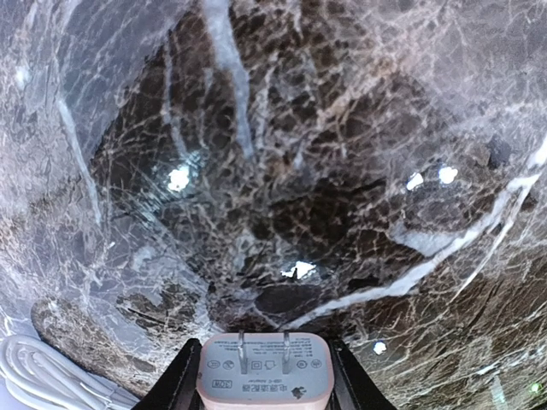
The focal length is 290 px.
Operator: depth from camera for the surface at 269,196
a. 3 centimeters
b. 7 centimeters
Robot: b
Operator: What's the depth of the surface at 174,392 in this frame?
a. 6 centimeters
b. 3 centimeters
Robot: a
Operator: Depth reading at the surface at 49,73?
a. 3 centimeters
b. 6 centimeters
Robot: b
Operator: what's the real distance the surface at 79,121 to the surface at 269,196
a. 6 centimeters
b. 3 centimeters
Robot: a
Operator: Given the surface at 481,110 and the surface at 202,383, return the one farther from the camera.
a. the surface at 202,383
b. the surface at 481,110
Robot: a
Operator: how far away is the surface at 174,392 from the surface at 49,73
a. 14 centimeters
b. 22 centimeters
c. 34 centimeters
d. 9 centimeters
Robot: d
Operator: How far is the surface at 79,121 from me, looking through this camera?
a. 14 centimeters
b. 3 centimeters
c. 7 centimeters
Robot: c
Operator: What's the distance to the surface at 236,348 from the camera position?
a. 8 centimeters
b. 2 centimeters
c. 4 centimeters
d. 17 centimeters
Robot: a
